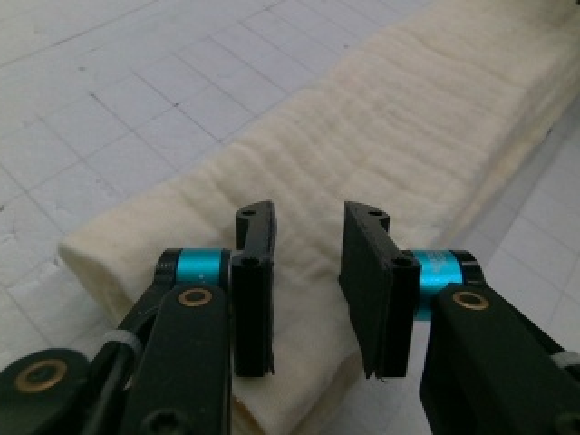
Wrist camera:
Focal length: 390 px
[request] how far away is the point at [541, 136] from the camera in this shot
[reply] approx. 17.4 cm
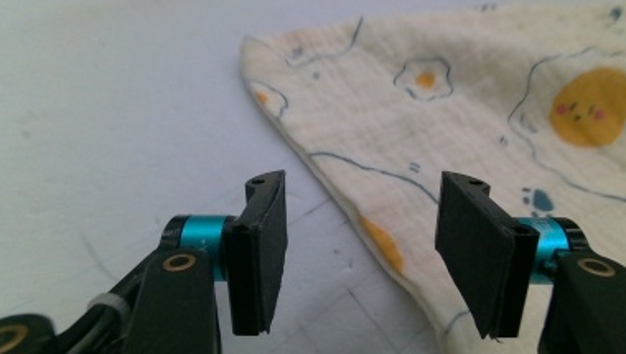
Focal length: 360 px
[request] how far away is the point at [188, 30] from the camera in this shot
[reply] approx. 20.1 cm
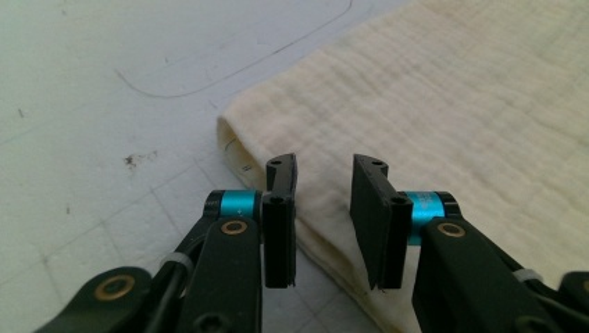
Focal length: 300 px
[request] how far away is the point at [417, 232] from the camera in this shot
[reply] approx. 7.5 cm
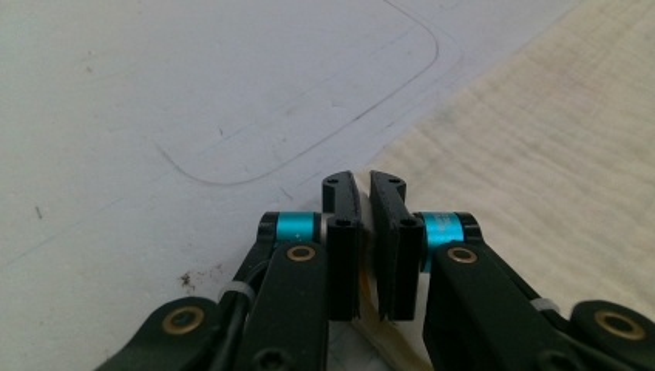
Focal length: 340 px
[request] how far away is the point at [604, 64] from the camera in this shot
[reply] approx. 17.3 cm
